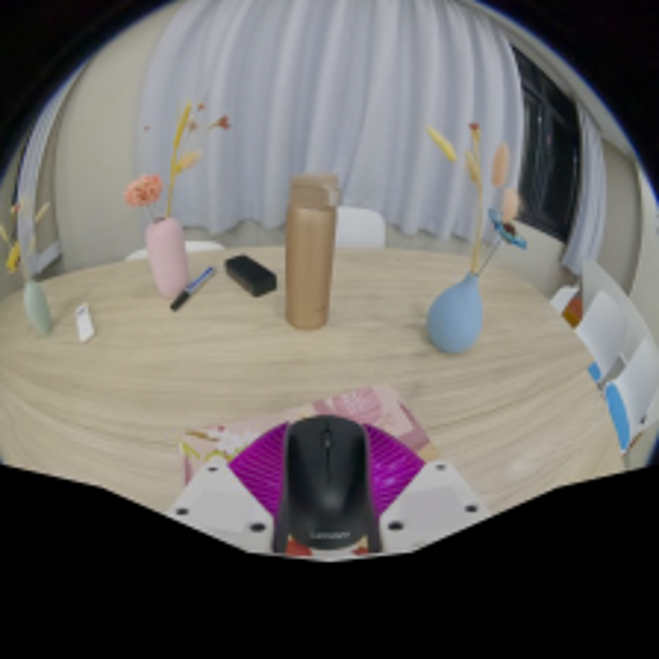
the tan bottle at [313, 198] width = 0.06 meters
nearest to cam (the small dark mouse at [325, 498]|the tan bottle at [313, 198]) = the small dark mouse
